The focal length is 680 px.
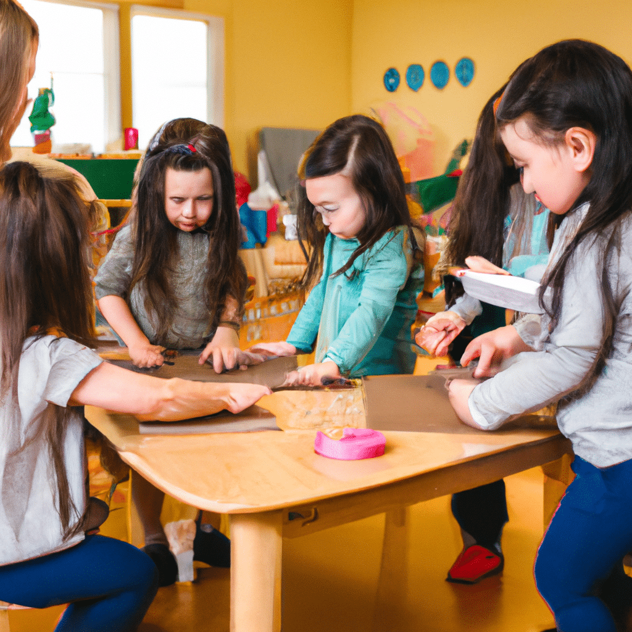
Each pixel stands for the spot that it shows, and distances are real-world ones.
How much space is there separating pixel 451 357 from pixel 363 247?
10.1 inches

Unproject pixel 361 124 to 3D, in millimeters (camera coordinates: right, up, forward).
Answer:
(78, 329, 1162)

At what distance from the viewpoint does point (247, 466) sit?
0.71 m

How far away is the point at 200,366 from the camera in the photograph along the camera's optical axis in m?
1.08

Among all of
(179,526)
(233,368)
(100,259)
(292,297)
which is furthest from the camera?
(292,297)

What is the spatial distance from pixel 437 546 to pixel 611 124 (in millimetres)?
1067

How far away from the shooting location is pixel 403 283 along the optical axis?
1.19 m

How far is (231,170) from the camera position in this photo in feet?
4.23

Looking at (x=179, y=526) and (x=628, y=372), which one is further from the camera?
(x=179, y=526)

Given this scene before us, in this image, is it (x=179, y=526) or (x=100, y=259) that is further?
(x=100, y=259)

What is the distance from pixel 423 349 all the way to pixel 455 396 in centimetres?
29

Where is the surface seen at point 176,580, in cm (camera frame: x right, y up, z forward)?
(-27, -52, 133)

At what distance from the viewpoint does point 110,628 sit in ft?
2.76

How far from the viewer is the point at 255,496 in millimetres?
637

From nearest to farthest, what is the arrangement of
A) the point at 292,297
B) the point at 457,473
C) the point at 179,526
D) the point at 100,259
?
the point at 457,473
the point at 179,526
the point at 100,259
the point at 292,297

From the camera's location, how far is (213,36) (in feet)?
14.0

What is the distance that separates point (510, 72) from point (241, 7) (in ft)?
6.13

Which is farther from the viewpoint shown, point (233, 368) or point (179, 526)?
point (179, 526)

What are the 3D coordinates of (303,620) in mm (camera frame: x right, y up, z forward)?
(-23, -544, 1206)

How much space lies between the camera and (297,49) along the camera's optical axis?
15.3 ft

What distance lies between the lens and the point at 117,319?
51.3 inches

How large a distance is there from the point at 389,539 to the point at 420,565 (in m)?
0.11

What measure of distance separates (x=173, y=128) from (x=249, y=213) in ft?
7.85
